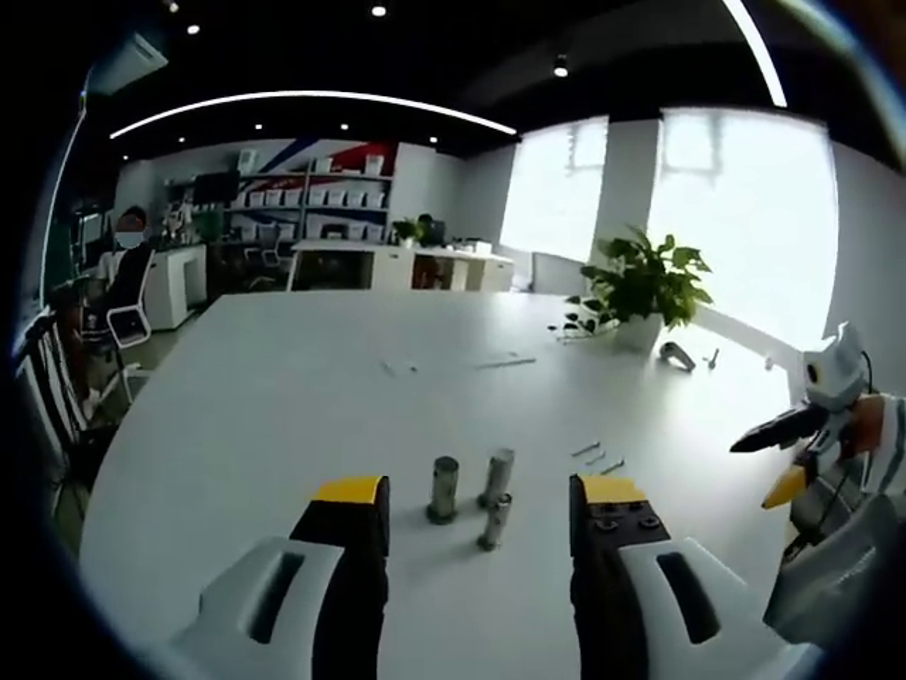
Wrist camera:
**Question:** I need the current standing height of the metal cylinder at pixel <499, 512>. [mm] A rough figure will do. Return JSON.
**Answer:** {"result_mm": 62}

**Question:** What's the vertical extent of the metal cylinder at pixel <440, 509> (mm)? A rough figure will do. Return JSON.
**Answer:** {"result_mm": 62}

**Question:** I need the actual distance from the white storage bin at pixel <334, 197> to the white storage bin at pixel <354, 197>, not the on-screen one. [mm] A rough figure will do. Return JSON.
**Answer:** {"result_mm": 351}

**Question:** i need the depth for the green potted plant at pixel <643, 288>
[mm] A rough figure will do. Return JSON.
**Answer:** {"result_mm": 730}

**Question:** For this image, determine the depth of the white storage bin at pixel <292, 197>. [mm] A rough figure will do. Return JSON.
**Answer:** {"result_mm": 3937}

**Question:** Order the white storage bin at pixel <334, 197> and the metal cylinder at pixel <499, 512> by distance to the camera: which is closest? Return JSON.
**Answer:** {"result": "metal cylinder"}

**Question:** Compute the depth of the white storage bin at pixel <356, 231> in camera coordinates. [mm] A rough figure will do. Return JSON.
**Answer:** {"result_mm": 4576}

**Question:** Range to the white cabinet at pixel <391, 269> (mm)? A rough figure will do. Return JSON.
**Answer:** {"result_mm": 2739}

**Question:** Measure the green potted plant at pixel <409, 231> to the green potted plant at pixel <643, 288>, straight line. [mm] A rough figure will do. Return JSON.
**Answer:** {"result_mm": 2825}

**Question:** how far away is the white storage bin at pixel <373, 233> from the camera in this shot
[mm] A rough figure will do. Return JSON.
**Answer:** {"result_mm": 4692}

